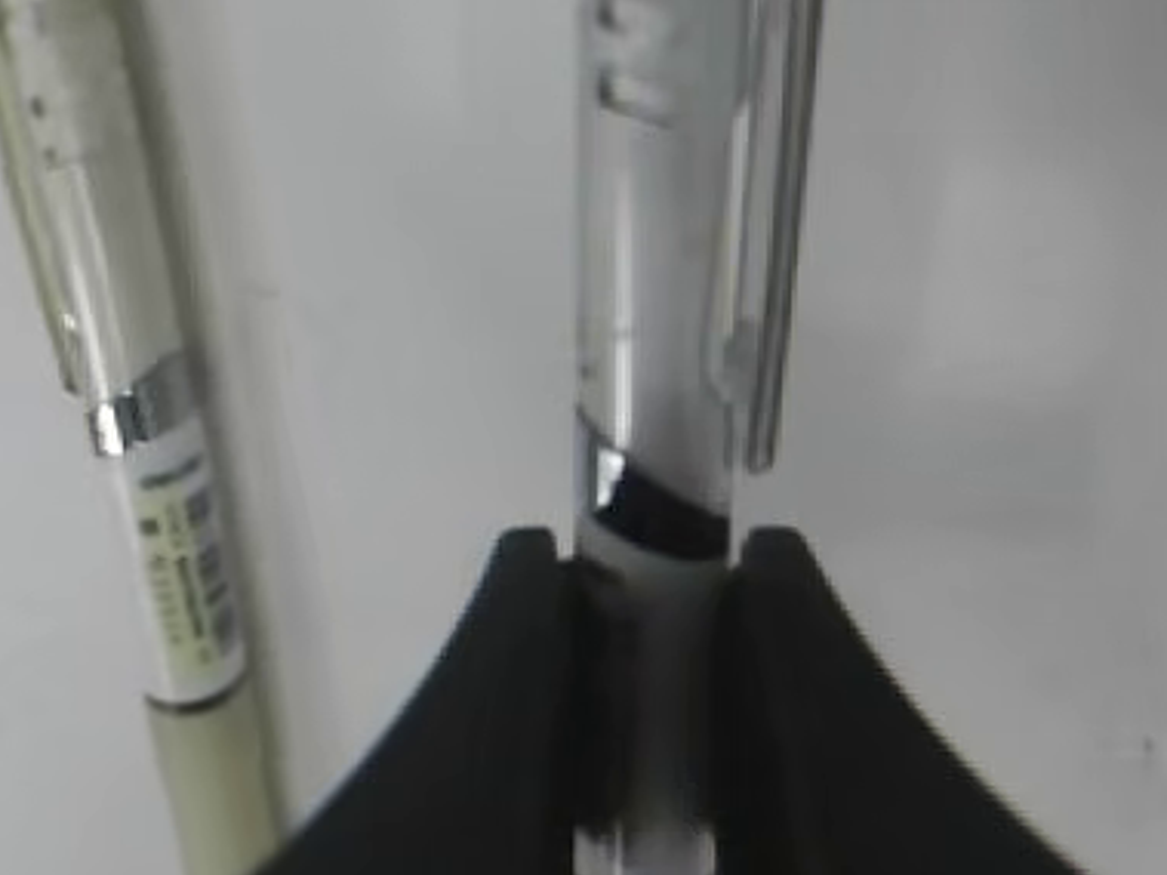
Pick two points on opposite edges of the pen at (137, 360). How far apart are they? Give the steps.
Real size: about 1.3 cm
Endpoints: (62, 377), (186, 349)
Size in pixels = sqrt((186 - 62)^2 + (377 - 349)^2) = 127 px
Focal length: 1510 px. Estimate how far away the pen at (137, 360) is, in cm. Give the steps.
Distance from the camera = focal length * real size / size in pixels = 1510 * 1.3 / 127 = 15.5 cm
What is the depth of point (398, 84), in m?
0.148
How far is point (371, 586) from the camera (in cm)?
17.6
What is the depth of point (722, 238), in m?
0.100
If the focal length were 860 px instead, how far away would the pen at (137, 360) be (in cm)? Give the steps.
Distance from the camera = focal length * real size / size in pixels = 860 * 1.3 / 127 = 8.8 cm
